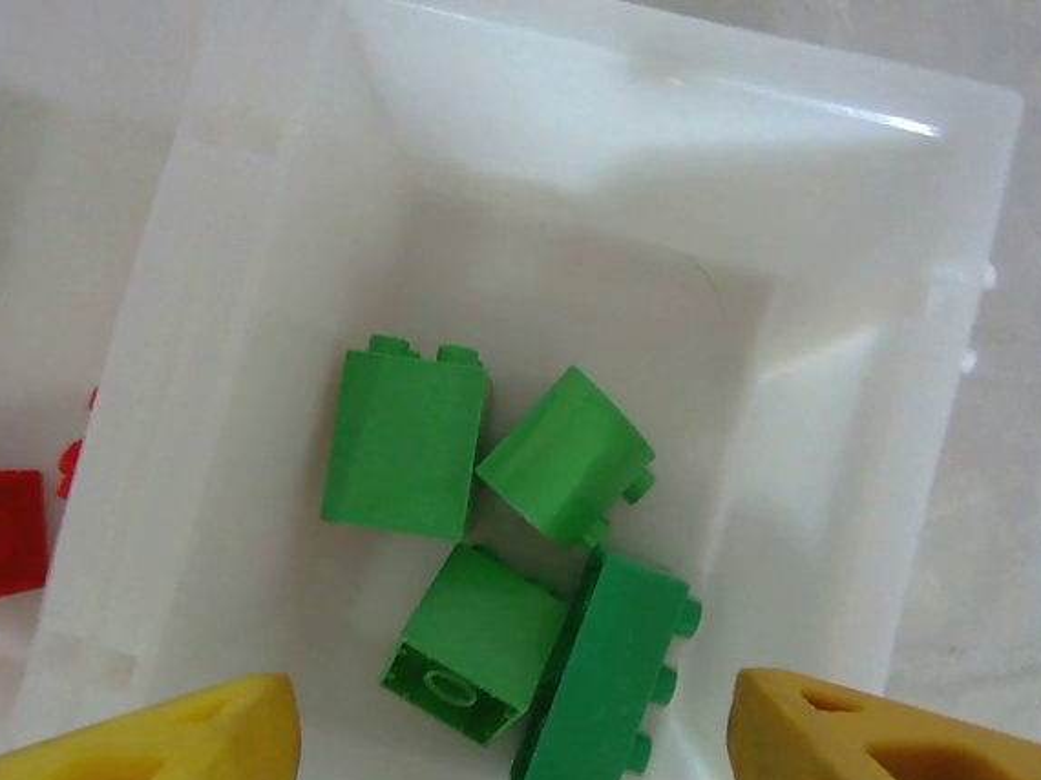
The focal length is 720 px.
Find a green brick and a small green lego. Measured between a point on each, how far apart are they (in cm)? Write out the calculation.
Green brick: at (410, 415), depth: about 15.6 cm
Small green lego: at (576, 455), depth: about 15.7 cm
Offset in the image plane: about 3.7 cm
Depth offset = 15.7 - 15.6 = 0.1 cm
Straight-line distance = sqrt(offset in the image plane^2 + depth offset^2) = sqrt(3.7^2 + 0.1^2) = 3.7 cm
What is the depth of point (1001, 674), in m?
0.181
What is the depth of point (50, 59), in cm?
19.6
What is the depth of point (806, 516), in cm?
12.9
